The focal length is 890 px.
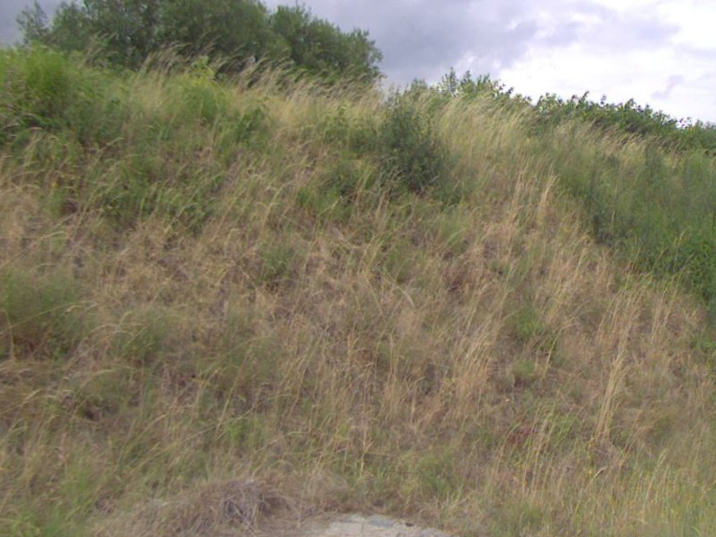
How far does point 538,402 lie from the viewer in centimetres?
801

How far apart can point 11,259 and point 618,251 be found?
748 centimetres

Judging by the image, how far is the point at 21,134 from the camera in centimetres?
858

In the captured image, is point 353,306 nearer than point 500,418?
No

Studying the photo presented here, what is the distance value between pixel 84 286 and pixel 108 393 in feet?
2.94

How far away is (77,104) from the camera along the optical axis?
30.2 feet

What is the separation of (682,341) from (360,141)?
184 inches

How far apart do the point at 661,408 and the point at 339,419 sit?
3.67m

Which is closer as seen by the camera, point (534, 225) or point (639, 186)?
point (534, 225)

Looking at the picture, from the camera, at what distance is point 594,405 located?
8.45 meters

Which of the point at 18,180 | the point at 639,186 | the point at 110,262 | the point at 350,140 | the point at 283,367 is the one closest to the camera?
the point at 283,367

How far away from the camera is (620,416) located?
8416mm

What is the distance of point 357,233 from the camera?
947 centimetres

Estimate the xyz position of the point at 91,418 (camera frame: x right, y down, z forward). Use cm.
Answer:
(-169, 93, 607)

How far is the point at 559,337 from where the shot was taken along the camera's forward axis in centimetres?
912

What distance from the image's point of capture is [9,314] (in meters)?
6.56

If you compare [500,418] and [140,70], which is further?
[140,70]

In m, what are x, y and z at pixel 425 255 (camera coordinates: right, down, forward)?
(0.74, -0.14, 9.71)

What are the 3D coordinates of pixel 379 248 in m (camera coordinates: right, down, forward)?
(0.24, -0.21, 9.40)

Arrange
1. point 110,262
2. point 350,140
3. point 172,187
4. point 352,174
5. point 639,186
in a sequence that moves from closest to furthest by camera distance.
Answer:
point 110,262 < point 172,187 < point 352,174 < point 350,140 < point 639,186

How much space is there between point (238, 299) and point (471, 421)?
220 cm

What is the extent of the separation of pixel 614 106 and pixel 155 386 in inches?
986

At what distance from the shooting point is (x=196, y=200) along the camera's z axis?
29.0 ft
